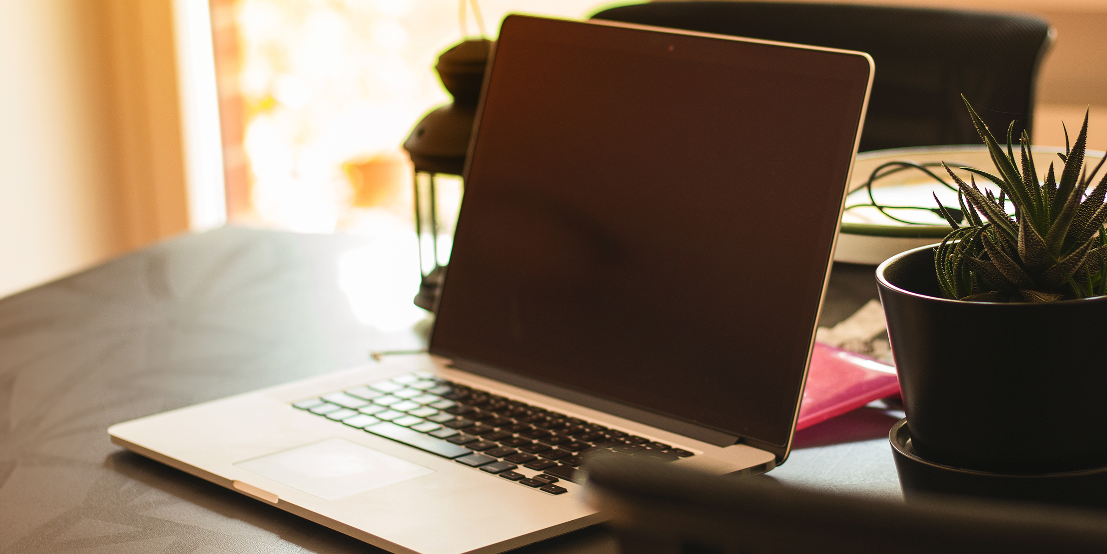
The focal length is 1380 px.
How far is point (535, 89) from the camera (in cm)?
93.1
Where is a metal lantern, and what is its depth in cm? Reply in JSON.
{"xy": [444, 159], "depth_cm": 102.8}
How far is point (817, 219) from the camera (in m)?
0.79
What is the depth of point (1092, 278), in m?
0.66
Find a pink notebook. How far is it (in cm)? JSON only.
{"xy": [842, 383], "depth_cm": 86.5}
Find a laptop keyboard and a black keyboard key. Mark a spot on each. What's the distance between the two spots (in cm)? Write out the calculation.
Laptop keyboard: pixel (482, 428), depth ≈ 81.8 cm
Black keyboard key: pixel (418, 440), depth ≈ 80.1 cm
Offset across the image ≈ 3.7 cm
Depth offset = 81.8 - 80.1 = 1.7 cm
Distance = sqrt(offset across the image^2 + depth offset^2) = sqrt(3.7^2 + 1.7^2) = 4.1 cm
